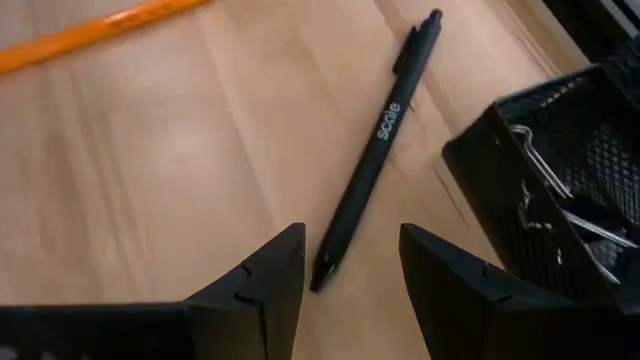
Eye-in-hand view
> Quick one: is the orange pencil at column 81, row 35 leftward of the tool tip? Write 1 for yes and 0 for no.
1
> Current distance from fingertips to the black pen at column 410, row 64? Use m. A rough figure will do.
~0.09 metres.
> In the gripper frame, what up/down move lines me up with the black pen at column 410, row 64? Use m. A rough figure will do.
0.05 metres up.
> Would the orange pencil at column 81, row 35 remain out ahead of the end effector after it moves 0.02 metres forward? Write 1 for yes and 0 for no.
1
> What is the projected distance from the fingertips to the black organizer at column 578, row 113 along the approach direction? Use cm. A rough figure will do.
~4 centimetres.
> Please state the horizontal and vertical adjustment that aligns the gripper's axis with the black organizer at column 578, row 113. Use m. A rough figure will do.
0.09 metres to the right / 0.04 metres up.
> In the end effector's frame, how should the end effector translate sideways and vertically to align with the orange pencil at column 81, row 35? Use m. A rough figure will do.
0.12 metres to the left / 0.07 metres up.
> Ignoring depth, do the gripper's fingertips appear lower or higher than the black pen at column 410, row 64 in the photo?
Lower.
